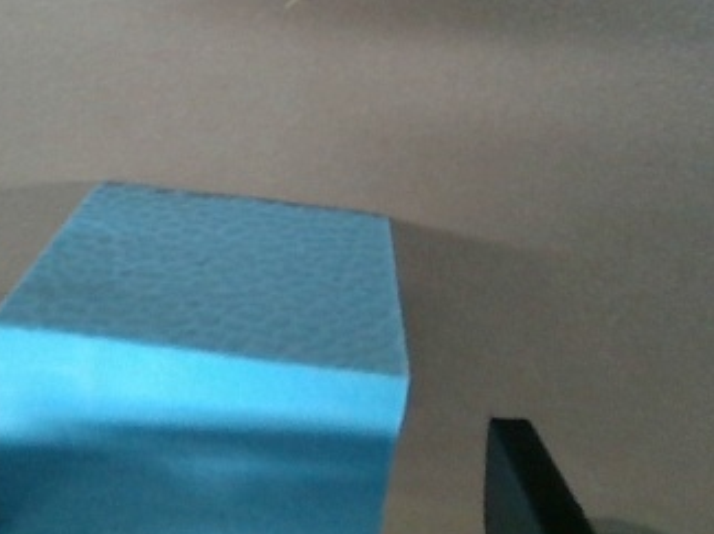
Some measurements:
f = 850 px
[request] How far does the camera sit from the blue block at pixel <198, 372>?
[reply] about 11.3 centimeters
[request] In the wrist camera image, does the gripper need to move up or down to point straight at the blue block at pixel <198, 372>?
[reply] up
